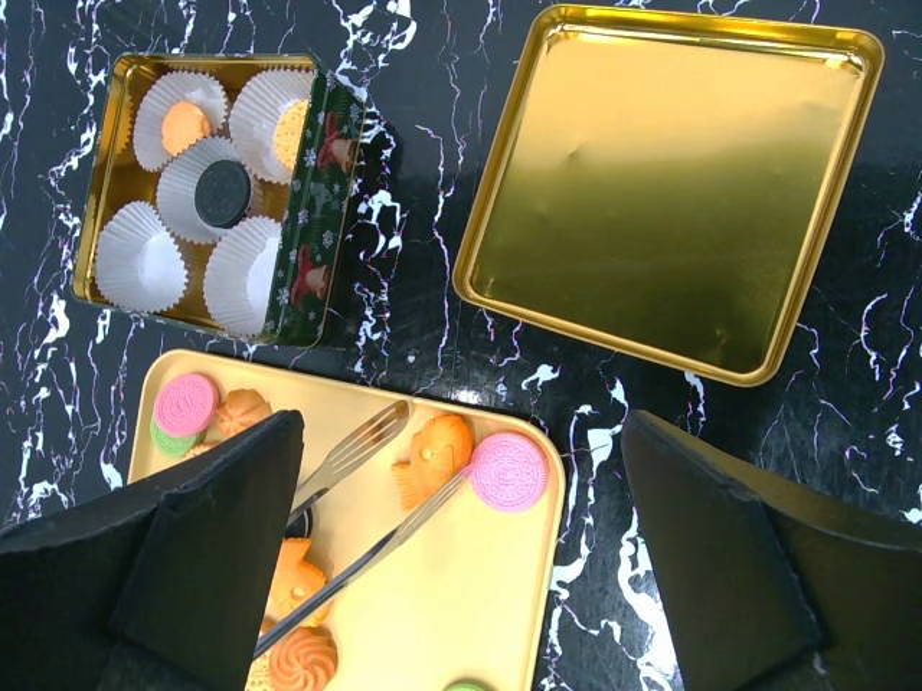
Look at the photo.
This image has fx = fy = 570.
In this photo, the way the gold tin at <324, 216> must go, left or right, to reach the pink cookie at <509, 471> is right.
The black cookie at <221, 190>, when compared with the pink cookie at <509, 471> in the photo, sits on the left.
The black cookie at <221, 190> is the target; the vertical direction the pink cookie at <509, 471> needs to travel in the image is up.
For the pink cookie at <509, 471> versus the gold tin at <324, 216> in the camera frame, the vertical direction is down.
